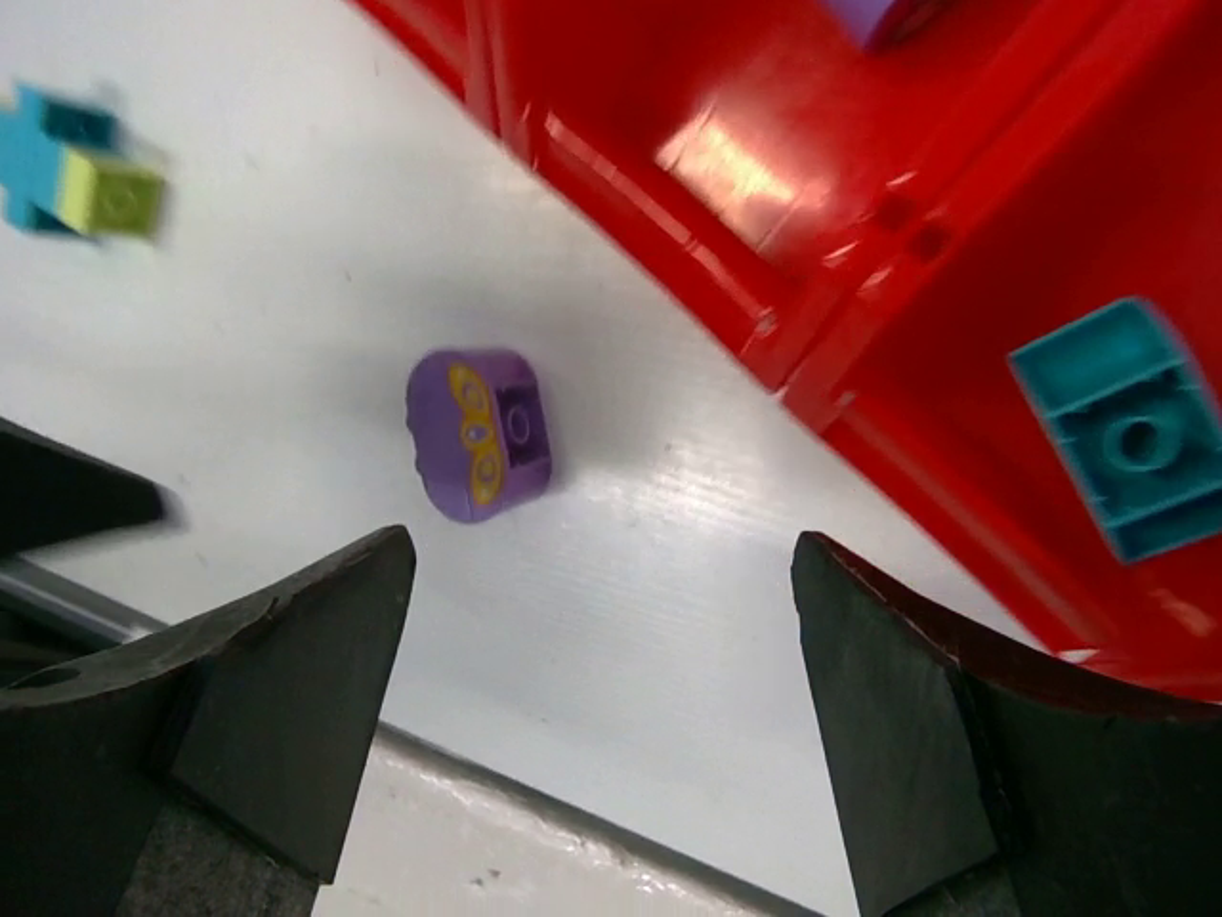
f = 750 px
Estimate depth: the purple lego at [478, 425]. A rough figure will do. The range from the camera to the purple lego at [478, 425] is 0.26 m.
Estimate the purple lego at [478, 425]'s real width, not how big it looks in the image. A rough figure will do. A gripper closing on the purple lego at [478, 425] needs an opening of about 0.05 m.
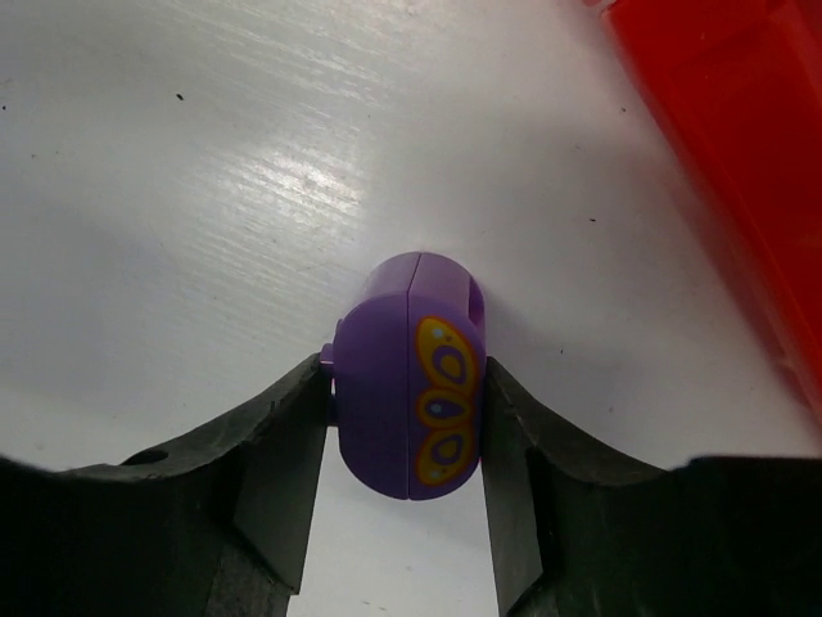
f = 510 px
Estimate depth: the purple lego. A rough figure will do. The range from the camera to the purple lego is 0.12 m.
